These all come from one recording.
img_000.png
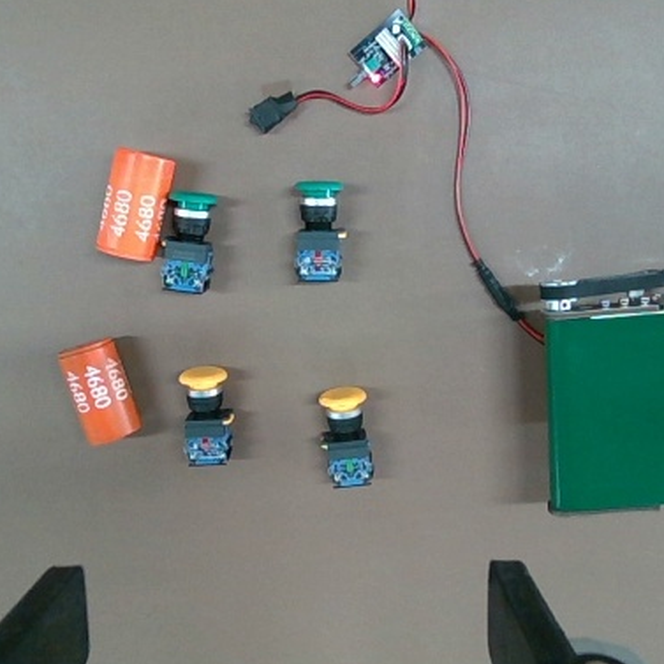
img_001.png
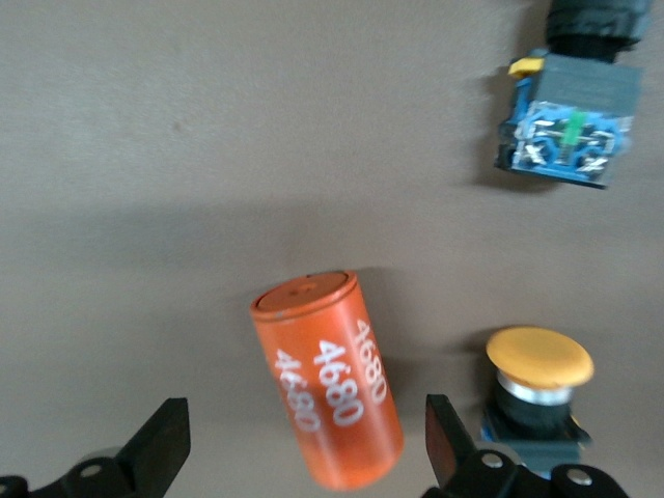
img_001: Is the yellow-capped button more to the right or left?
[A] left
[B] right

[B] right

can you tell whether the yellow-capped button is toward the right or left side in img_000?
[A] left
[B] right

[A] left

